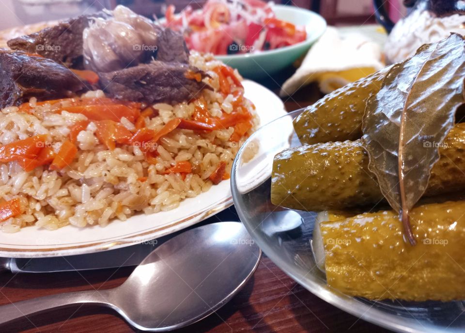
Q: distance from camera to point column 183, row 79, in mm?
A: 314 millimeters
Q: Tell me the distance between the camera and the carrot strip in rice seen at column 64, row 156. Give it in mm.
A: 278 millimeters
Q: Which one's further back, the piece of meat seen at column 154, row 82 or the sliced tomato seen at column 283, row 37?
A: The sliced tomato
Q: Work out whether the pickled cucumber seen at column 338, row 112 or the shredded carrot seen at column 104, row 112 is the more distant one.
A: The shredded carrot
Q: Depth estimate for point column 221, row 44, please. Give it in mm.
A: 506 millimeters
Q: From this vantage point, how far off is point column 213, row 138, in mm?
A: 315 millimeters
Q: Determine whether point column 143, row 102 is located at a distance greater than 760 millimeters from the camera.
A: No
